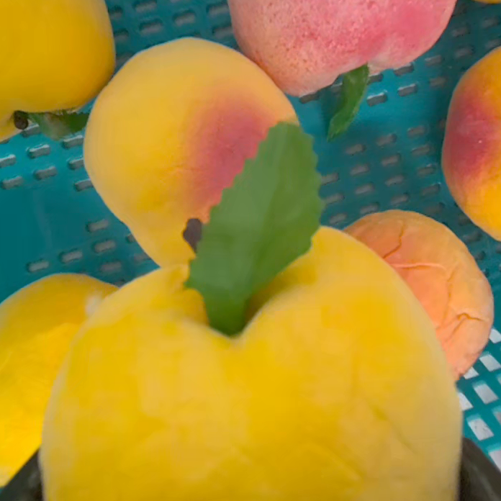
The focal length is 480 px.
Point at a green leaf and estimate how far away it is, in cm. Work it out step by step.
Location: (264, 218)
Edges: (204, 302), (315, 154)
Apparent size = sqrt((315 - 204)^2 + (302 - 154)^2) = 185 px
Real size ≈ 2.9 cm
Depth = focal length * real size / apparent size = 480 * 2.9 / 185 = 7.5 cm
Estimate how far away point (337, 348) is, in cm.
7.3
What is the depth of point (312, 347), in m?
0.072
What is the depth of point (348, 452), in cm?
6.8
